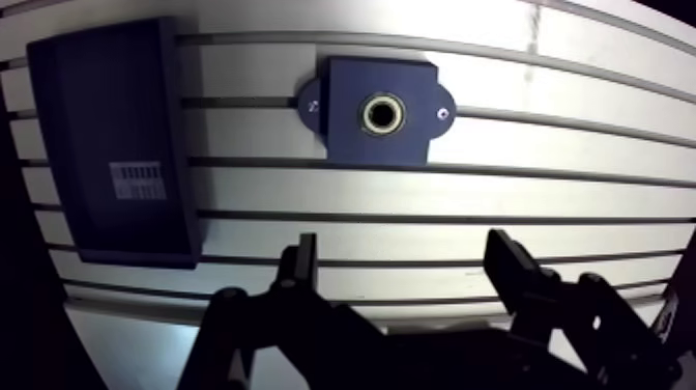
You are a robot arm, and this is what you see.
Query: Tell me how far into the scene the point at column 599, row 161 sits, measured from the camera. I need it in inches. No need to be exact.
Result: About 13 in from the camera.
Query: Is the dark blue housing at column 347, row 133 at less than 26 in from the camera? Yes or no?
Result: Yes
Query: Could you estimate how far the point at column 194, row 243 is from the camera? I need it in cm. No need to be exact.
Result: About 32 cm from the camera.
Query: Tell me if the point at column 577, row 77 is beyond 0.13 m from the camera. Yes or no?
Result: Yes
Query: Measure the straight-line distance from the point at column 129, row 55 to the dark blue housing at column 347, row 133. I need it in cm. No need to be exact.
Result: Roughly 18 cm.
